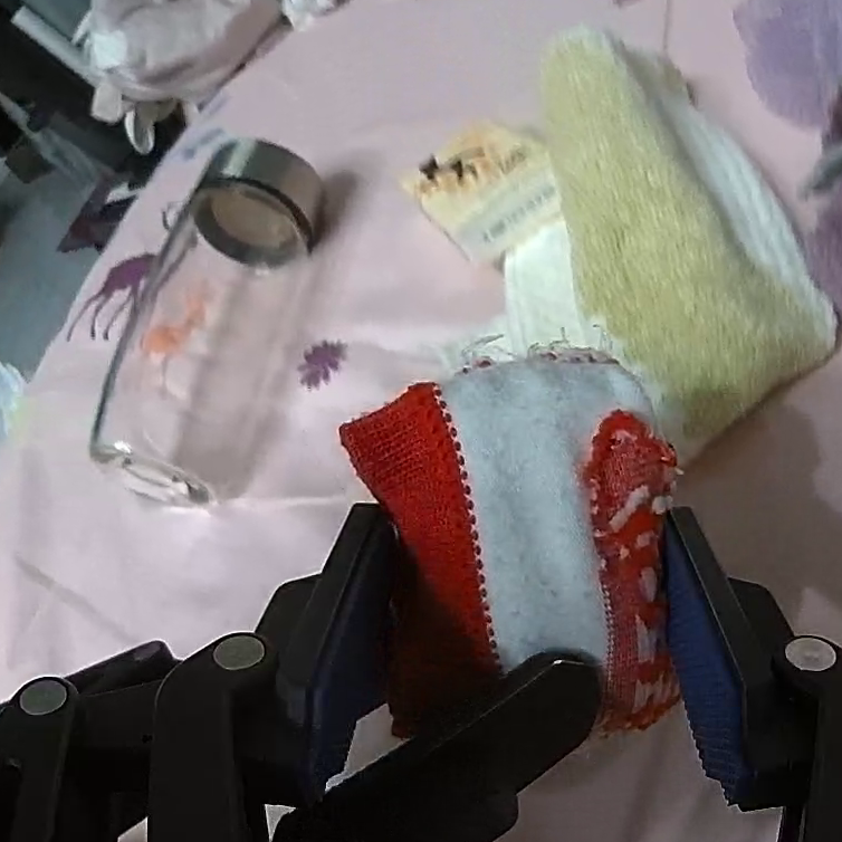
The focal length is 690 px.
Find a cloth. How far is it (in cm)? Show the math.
Pixel: (523, 480)
Opposite edges: (402, 571), (660, 532)
Size in the image = sqrt((660 - 402)^2 + (571 - 532)^2) = 261 px
Real size: about 4.0 cm
Depth = focal length * real size / size in the image = 690 * 4.0 / 261 = 10.6 cm
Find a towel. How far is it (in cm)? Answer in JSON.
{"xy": [671, 264], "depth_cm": 19.1}
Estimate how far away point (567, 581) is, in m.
0.096
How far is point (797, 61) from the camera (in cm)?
25.1
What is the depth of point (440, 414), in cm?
10.2
